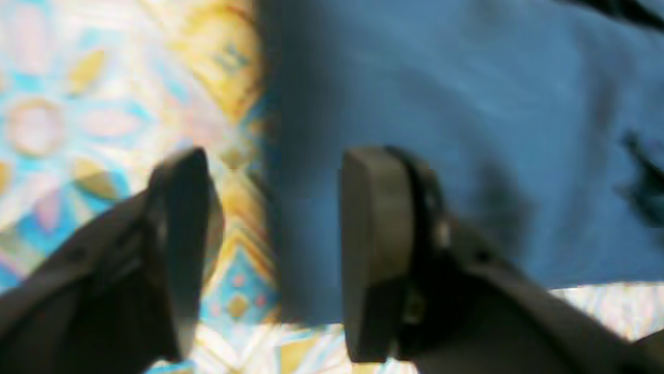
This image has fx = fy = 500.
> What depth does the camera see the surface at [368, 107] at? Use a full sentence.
The z-distance from the camera to the surface at [368, 107] is 19.8cm.
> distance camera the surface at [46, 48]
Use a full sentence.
The camera is separated from the surface at [46, 48] by 13.7cm.
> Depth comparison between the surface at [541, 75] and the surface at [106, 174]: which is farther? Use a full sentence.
Of the surface at [541, 75] and the surface at [106, 174], the more remote from the camera is the surface at [541, 75].
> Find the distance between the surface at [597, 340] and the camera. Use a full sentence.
The depth of the surface at [597, 340] is 6.5cm.
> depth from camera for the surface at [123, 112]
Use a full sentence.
The surface at [123, 112] is at a depth of 15.1cm.
